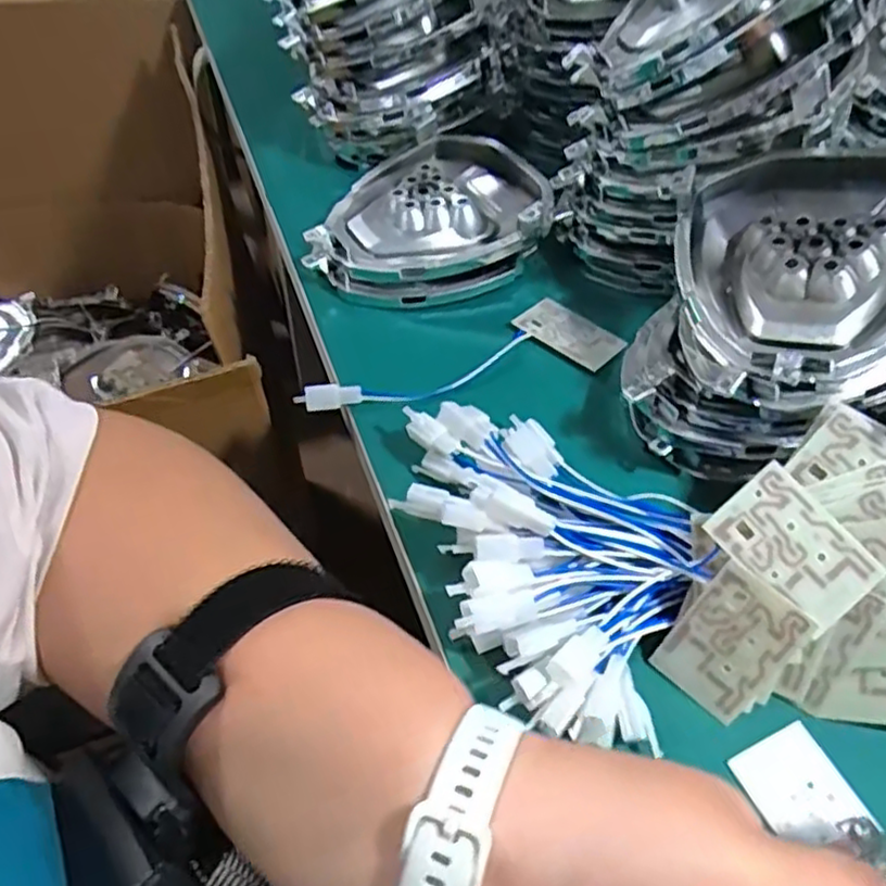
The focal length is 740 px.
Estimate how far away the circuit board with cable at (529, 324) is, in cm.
41.7
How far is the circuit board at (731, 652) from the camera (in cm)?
29.7
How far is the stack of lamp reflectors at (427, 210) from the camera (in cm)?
47.7
